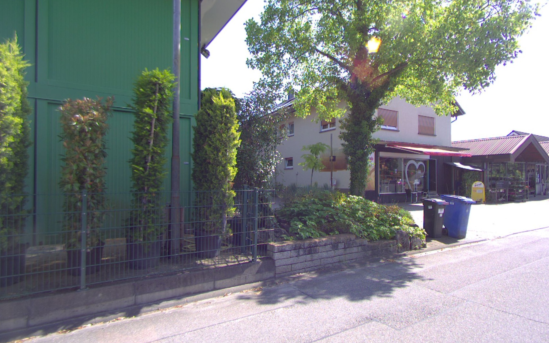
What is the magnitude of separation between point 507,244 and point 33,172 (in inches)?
395

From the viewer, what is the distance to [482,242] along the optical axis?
7109 mm

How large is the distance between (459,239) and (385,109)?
1295 centimetres

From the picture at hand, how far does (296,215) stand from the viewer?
20.5ft

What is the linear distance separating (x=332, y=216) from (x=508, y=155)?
2030 centimetres

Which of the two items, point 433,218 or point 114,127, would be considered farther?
point 433,218

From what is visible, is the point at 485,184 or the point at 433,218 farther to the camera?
the point at 485,184

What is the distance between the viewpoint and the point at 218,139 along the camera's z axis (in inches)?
171

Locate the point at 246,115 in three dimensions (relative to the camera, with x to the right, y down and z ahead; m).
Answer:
(-0.57, -1.09, 6.10)

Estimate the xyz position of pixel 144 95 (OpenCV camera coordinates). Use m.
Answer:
(-1.66, -0.93, 3.87)

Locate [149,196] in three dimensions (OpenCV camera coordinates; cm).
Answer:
(-161, 31, 391)

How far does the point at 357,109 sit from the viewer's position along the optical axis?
10.7 m

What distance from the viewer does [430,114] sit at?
21.3 meters

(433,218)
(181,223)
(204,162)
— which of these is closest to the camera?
(204,162)

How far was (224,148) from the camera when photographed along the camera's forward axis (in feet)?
14.3

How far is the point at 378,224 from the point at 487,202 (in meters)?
15.6

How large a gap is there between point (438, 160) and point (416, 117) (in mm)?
3708

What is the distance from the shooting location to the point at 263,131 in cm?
578

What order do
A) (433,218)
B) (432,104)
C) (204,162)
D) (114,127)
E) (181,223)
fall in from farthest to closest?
1. (432,104)
2. (433,218)
3. (181,223)
4. (114,127)
5. (204,162)

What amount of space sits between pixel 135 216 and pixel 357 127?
8.45 meters

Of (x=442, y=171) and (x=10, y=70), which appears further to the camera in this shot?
(x=442, y=171)

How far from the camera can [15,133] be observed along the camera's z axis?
3.53 meters

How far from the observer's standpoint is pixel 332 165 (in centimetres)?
1137
